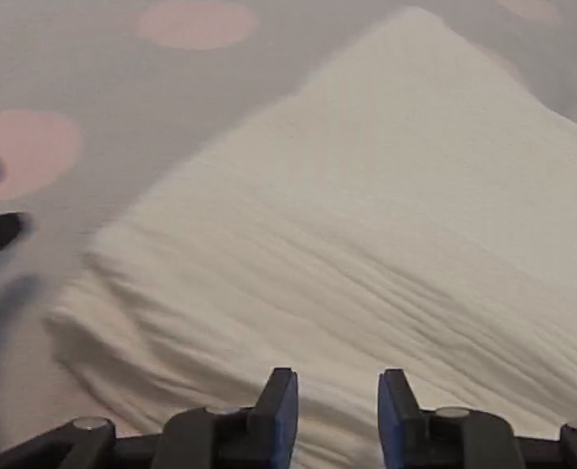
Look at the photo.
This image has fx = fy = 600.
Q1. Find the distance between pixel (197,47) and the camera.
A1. 35.3 centimeters

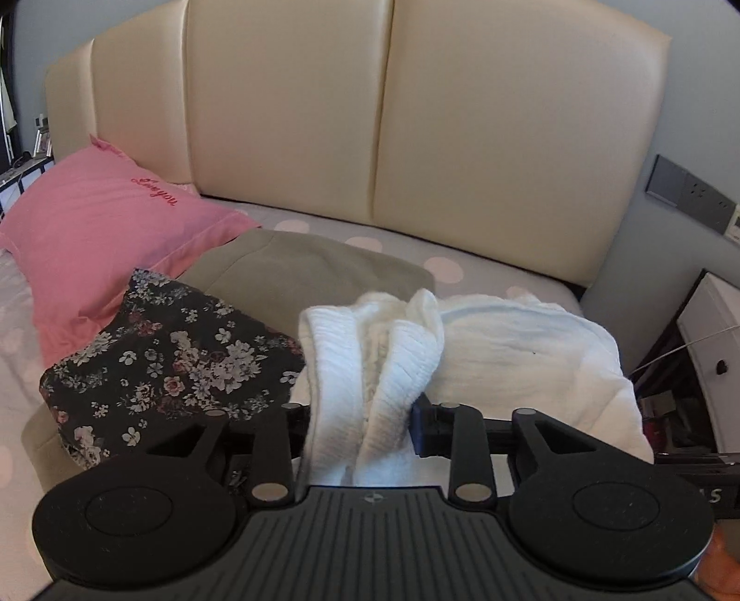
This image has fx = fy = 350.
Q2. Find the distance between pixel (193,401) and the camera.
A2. 24.2 centimeters

